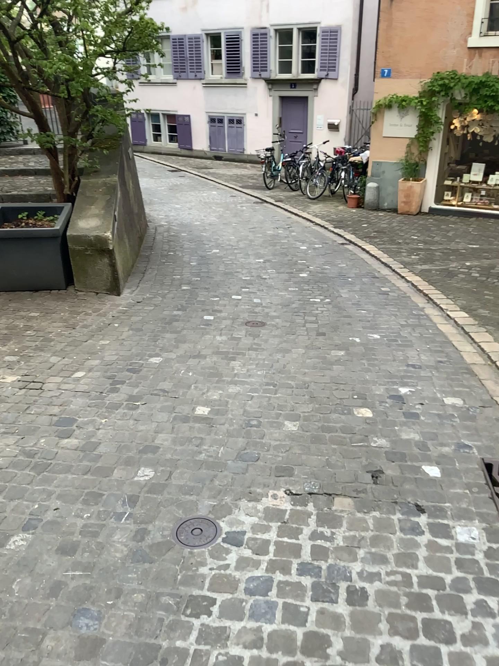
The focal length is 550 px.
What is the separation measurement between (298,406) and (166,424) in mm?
773

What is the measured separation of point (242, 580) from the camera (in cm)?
191

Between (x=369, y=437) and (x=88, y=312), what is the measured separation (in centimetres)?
292

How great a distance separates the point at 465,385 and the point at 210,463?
1.78 m

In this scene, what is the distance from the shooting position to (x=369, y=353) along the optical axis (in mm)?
3957

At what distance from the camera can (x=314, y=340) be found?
4.22m

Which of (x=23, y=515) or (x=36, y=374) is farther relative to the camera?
(x=36, y=374)

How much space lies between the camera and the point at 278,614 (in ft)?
5.84

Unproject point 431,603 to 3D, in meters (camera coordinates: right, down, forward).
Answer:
(0.60, 0.91, 1.81)

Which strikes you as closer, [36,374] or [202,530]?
[202,530]

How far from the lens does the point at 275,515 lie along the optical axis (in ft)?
7.34

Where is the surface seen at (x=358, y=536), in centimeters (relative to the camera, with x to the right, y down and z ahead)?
(43, 81, 212)

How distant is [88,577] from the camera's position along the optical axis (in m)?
1.93

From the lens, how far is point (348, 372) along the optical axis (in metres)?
3.65

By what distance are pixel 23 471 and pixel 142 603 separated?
3.38 ft

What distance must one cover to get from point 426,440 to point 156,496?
1395mm

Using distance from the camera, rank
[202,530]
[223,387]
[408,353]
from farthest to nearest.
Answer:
[408,353] → [223,387] → [202,530]

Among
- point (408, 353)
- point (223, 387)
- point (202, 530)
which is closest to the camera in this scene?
point (202, 530)

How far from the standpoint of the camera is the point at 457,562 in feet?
6.50

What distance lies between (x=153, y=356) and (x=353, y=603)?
7.86 ft

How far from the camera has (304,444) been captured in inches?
109

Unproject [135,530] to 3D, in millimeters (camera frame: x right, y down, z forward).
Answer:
(-446, 806, 2160)
